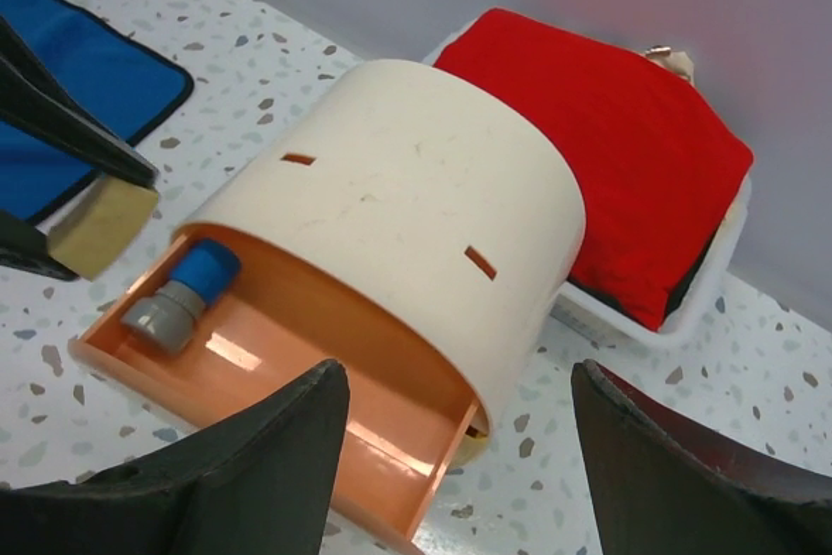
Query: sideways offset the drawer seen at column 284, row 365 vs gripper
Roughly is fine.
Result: Left by 4 inches
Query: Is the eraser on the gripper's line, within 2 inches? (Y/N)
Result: N
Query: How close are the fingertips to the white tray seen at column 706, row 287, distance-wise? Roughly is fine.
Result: About 16 inches
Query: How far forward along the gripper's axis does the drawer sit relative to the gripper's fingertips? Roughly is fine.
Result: About 4 inches
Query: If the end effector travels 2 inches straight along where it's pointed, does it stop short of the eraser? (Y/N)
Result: N
